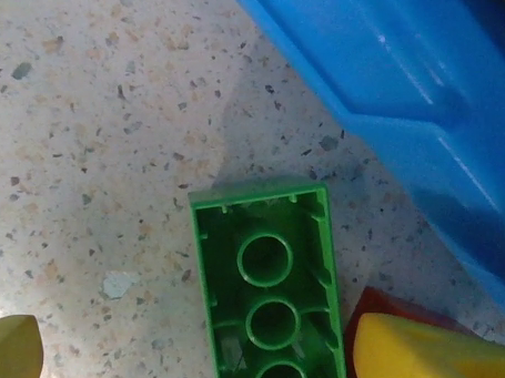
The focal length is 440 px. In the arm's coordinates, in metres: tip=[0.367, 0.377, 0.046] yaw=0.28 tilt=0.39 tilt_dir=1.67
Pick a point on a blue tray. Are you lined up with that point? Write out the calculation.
Blue tray: at (375, 4)
Where the gripper would land: (189, 289)
Error right in the picture ~ 0.024 m
Error up in the picture ~ 0.062 m
Picture right, in the arm's axes = (cos(yaw), sin(yaw)) = (cos(0.28), sin(0.28)) = (0.961, 0.276)
Picture up, in the arm's axes = (-sin(yaw), cos(yaw)) = (-0.276, 0.961)
Move = error right * picture right + error up * picture up = 0.024 * (0.961, 0.276) + 0.062 * (-0.276, 0.961) = (0.006, 0.066) m
New position = tip + move = (0.367, 0.377) + (0.006, 0.066) = (0.373, 0.443) m
Length of the move = sqrt(0.006**2 + 0.066**2) = 0.066 m
Lined up (within 0.02 m)? 0.066 >= 0.02, so no
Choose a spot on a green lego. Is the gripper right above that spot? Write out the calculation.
Green lego: at (264, 242)
Where the gripper would land: (189, 289)
Error right in the picture ~ 0.018 m
Error up in the picture ~ 0.017 m
Picture right, in the arm's axes = (cos(yaw), sin(yaw)) = (cos(0.28), sin(0.28)) = (0.961, 0.276)
Picture up, in the arm's axes = (-sin(yaw), cos(yaw)) = (-0.276, 0.961)
Move = error right * picture right + error up * picture up = 0.018 * (0.961, 0.276) + 0.017 * (-0.276, 0.961) = (0.013, 0.021) m
New position = tip + move = (0.367, 0.377) + (0.013, 0.021) = (0.380, 0.398) m
Length of the move = sqrt(0.013**2 + 0.021**2) = 0.025 m
Lined up (within 0.02 m)? 0.025 >= 0.02, so no
